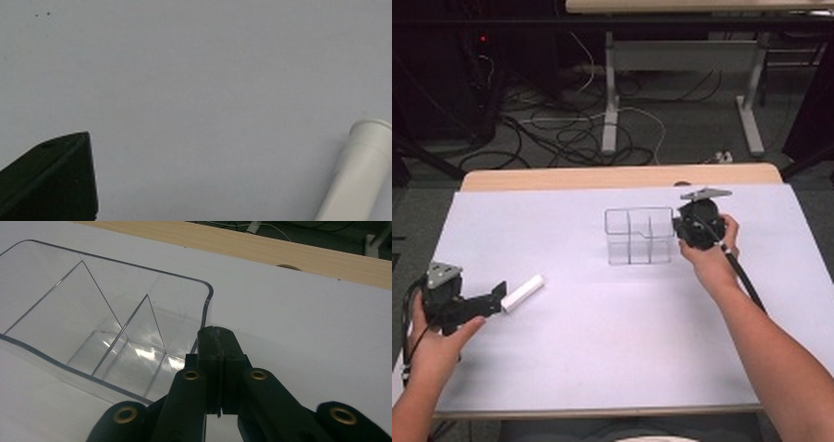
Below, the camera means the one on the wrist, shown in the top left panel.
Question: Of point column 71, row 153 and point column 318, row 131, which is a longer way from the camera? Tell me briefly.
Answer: My answer is point column 318, row 131.

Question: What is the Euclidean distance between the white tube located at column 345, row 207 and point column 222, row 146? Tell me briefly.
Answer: Looks like 7.3 centimetres.

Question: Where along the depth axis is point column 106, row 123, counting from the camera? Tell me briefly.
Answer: About 20.4 centimetres from the camera.

